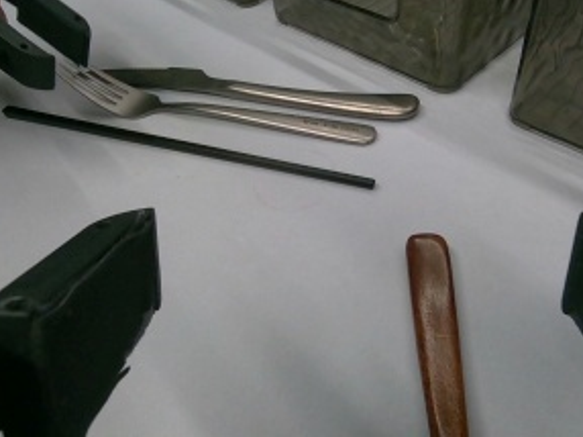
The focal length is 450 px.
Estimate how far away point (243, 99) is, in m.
0.254
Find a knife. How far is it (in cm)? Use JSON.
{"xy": [367, 105], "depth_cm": 23.0}
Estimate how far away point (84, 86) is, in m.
0.286
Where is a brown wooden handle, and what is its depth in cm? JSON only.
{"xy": [435, 309], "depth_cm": 15.2}
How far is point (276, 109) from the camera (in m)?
0.247
